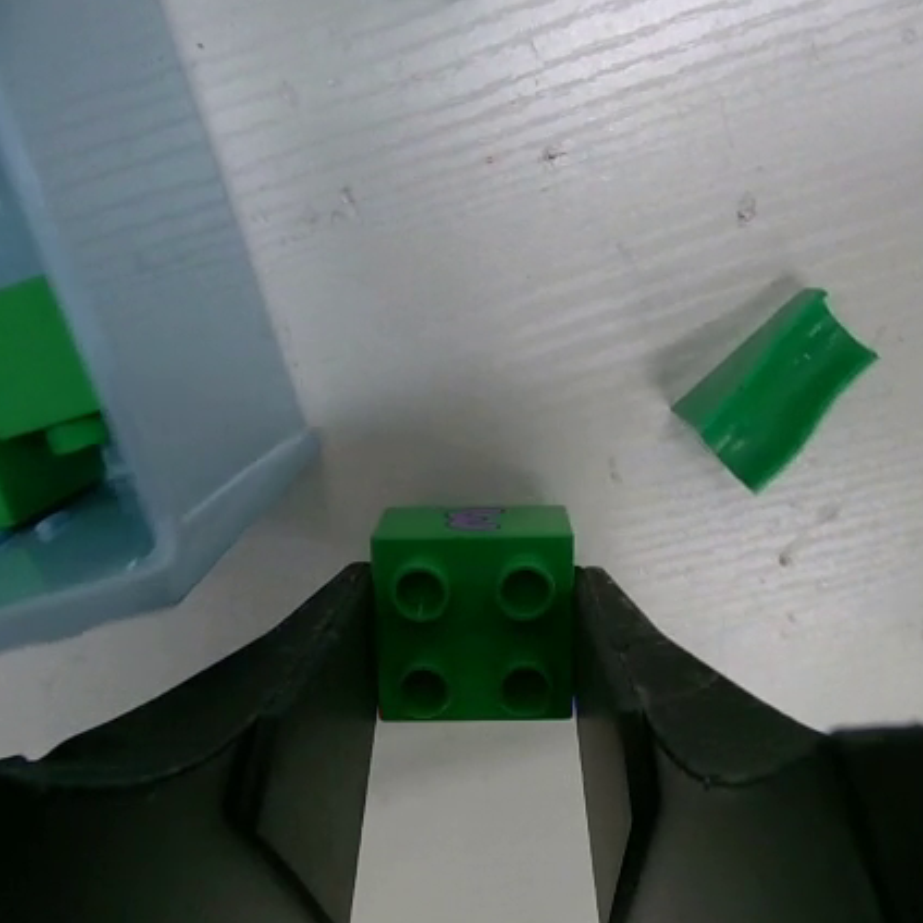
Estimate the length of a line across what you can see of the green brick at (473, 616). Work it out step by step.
Physical size ≈ 3.3 cm
Edge pixels: (473, 508), (473, 719)
Size in pixels = 719 - 508 = 211 px
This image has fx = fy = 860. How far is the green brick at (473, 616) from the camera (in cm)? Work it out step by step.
Depth = focal length · physical size / size in pixels = 860 · 3.3 / 211 = 13.5 cm
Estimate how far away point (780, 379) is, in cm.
14.1
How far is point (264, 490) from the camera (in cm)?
12.9
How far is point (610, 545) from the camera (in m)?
0.16
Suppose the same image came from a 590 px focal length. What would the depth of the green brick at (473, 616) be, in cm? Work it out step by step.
Depth = focal length · physical size / size in pixels = 590 · 3.3 / 211 = 9.2 cm
